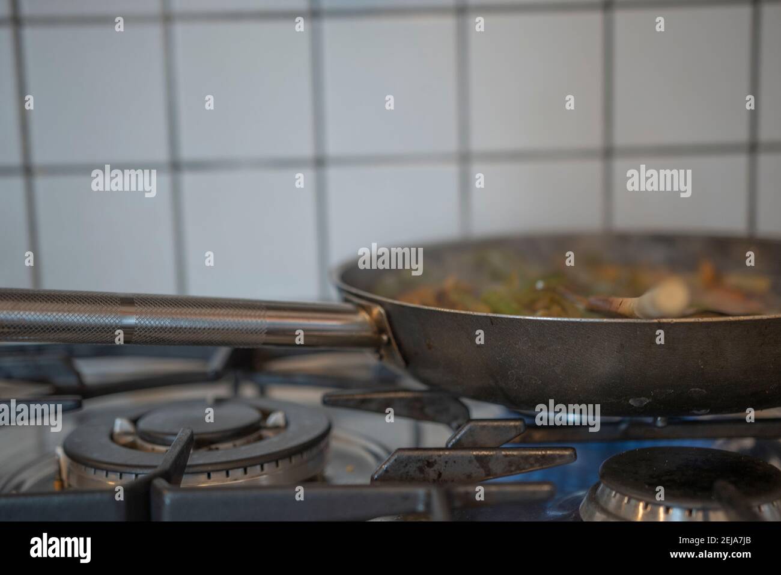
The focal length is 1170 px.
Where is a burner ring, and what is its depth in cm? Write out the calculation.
Pixel: (205, 464)
Endpoints: (67, 457), (327, 440)
Size in the image = sqrt((327 - 67)^2 + (457 - 440)^2) = 261 px
Physical size: about 12.7 cm
Depth = focal length * physical size / size in the image = 1170 * 12.7 / 261 = 56.9 cm
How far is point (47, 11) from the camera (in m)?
0.764
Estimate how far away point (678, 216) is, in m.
0.796
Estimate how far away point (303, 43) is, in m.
0.774
